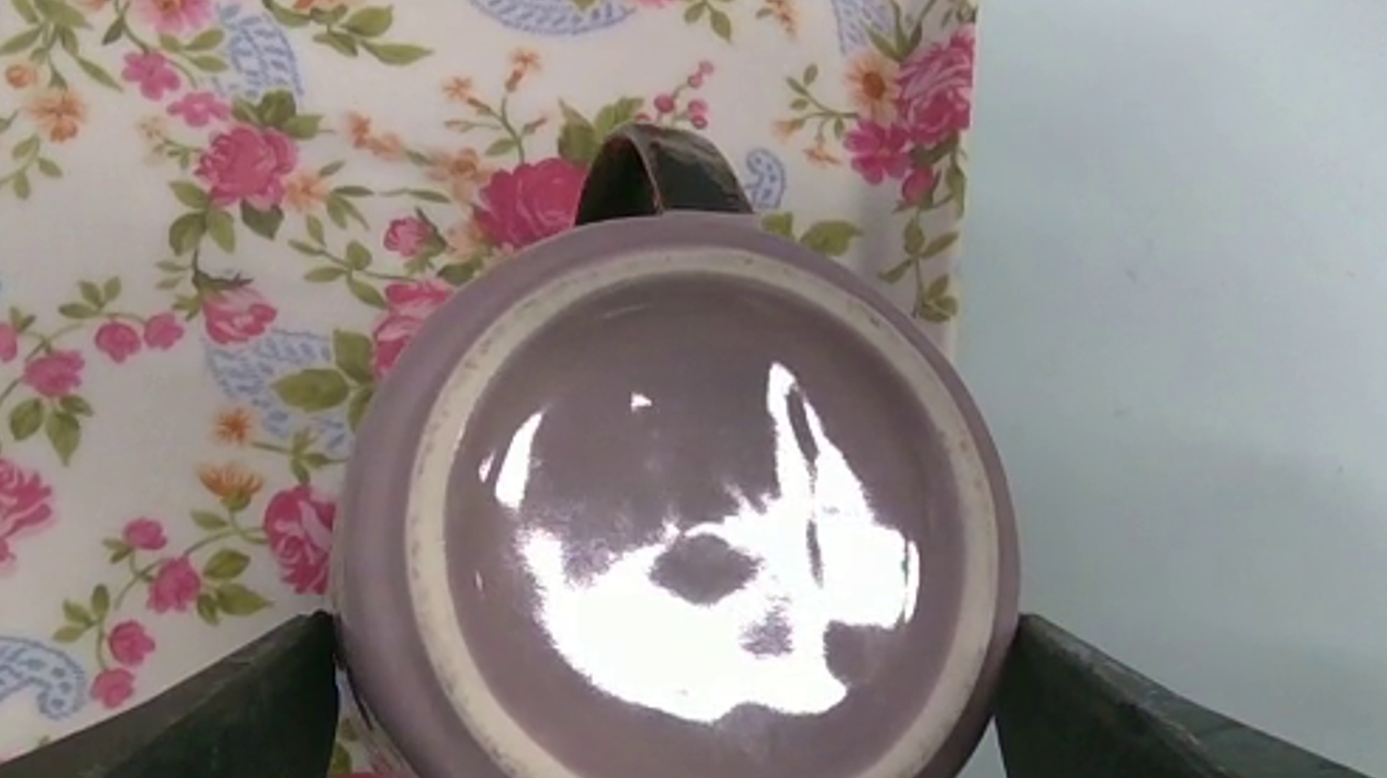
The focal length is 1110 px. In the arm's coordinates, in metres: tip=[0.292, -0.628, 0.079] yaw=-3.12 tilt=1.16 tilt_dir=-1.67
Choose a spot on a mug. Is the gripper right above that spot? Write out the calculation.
Mug: at (675, 534)
Spot straight below the gripper: (666, 643)
Error right in the picture ≈ -0.005 m
Error up in the picture ≈ 0.008 m
Picture right, in the arm's axes = (cos(yaw), sin(yaw)) = (cos(-3.12), sin(-3.12)) = (-1.000, -0.022)
Picture up, in the arm's axes = (-sin(yaw), cos(yaw)) = (0.022, -1.000)
Move = error right * picture right + error up * picture up = -0.005 * (-1.000, -0.022) + 0.008 * (0.022, -1.000) = (0.005, -0.008) m
New position = tip + move = (0.292, -0.628) + (0.005, -0.008) = (0.297, -0.636) m
Distance to move = sqrt(0.005^2 + (-0.008)^2) = 0.009 m
Lined up (within 0.02 m)? 0.009 < 0.02, so yes
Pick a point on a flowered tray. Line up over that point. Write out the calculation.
Flowered tray: at (153, 116)
Spot straight below the gripper: (666, 643)
Error right in the picture ≈ -0.085 m
Error up in the picture ≈ 0.103 m
Picture right, in the arm's axes = (cos(yaw), sin(yaw)) = (cos(-3.12), sin(-3.12)) = (-1.000, -0.022)
Picture up, in the arm's axes = (-sin(yaw), cos(yaw)) = (0.022, -1.000)
Move = error right * picture right + error up * picture up = -0.085 * (-1.000, -0.022) + 0.103 * (0.022, -1.000) = (0.087, -0.101) m
New position = tip + move = (0.292, -0.628) + (0.087, -0.101) = (0.379, -0.729) m
Distance to move = sqrt(0.087^2 + (-0.101)^2) = 0.133 m
Lined up already (within 0.02 m)? 0.133 >= 0.02, so no
